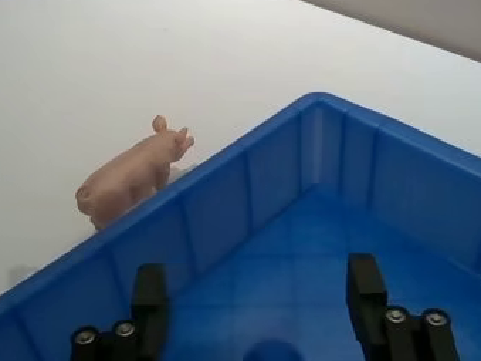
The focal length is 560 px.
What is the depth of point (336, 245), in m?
0.34
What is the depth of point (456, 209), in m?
0.30
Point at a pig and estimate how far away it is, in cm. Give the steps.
Position in the image: (136, 172)
Edges: (89, 215), (185, 128)
Size in pixels = √((185 - 89)² + (215 - 128)²) = 130 px
Real size ≈ 8.2 cm
Depth = focal length × real size / size in pixels = 560 × 8.2 / 130 = 35.3 cm
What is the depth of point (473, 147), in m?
0.41
